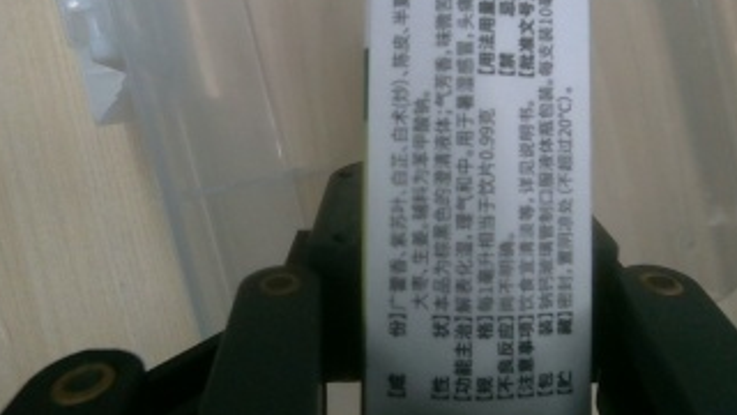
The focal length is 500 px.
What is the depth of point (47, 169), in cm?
19.5
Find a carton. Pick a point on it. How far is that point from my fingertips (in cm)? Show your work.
Where the fingertips would meet: pixel (432, 197), depth ~ 11.2 cm
Carton: pixel (477, 123), depth ~ 6.7 cm
Ahead = object depth - fingertip depth = 6.7 - 11.2 = -4.5 cm
Right of the fingertips ~ 0.2 cm
Down from the fingertips ~ -1.2 cm
Distance = sqrt(ahead**2 + right**2 + down**2) = sqrt((-4.5)**2 + 0.2**2 + (-1.2)**2) = 4.7 cm
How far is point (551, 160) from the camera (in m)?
0.068
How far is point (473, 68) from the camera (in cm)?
6.7
